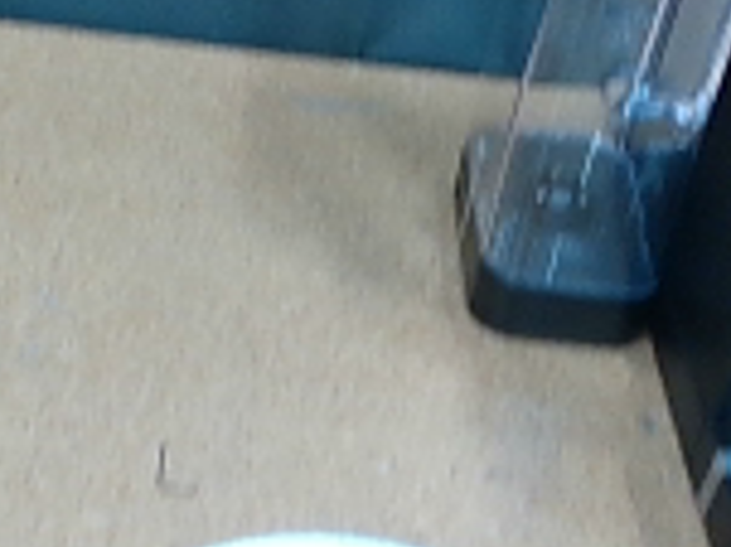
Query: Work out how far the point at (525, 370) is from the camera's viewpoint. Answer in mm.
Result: Around 605 millimeters.
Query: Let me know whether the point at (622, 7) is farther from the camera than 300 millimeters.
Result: Yes
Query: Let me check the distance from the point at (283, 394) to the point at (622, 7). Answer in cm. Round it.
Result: Roughly 19 centimeters in a straight line.
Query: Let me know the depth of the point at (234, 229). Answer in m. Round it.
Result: 0.65 meters.
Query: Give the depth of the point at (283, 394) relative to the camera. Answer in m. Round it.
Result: It's 0.57 meters away.
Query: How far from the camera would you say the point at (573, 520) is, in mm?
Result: Estimated at 546 millimeters.
